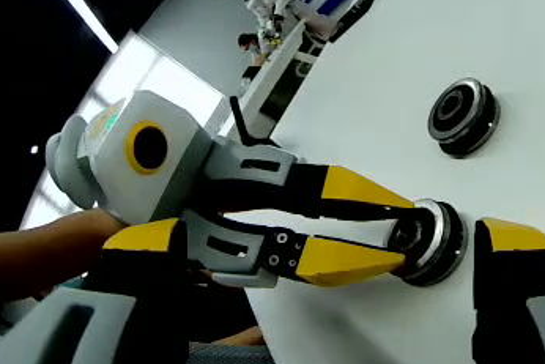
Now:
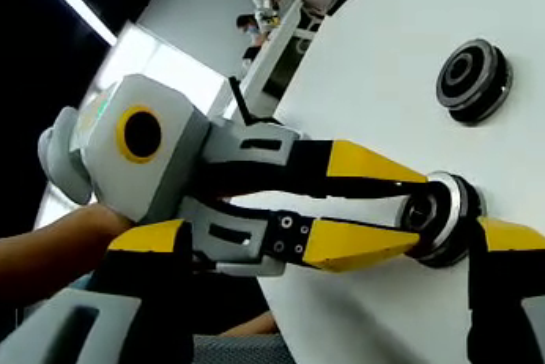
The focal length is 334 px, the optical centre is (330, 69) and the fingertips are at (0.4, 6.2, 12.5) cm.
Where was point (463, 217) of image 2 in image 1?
[446, 241]
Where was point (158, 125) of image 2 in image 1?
[165, 140]
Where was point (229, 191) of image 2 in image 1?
[228, 207]
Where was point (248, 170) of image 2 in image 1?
[246, 188]
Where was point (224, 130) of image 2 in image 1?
[225, 148]
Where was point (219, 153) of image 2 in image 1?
[220, 170]
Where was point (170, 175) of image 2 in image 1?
[173, 188]
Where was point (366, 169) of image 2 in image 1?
[358, 193]
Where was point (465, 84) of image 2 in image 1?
[455, 119]
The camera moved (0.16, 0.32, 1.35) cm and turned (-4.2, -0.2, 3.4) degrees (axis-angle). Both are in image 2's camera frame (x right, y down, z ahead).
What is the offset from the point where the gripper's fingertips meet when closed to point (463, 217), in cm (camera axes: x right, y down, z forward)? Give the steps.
Same point in image 1: (446, 241)
Lens distortion: too large to triangulate
Depth ≈ 11.6 cm
Right of the camera ≈ 5.3 cm
Down from the camera ≈ 5.9 cm
Offset = (right, down, depth) - fingertips = (5.3, 5.9, 11.6) - (0.4, 6.2, 12.5) = (4.9, -0.3, -0.9) cm
Would closing now pinch that exact spot? maybe
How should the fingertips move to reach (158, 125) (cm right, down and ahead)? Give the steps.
Same point in image 1: (165, 140)
Lens distortion: too large to triangulate
Depth ≈ 14.6 cm
Right of the camera ≈ -8.4 cm
Down from the camera ≈ 2.7 cm
Offset = (right, down, depth) - fingertips = (-8.4, 2.7, 14.6) - (0.4, 6.2, 12.5) = (-8.8, -3.5, 2.1) cm
Would closing now pinch that exact spot? no
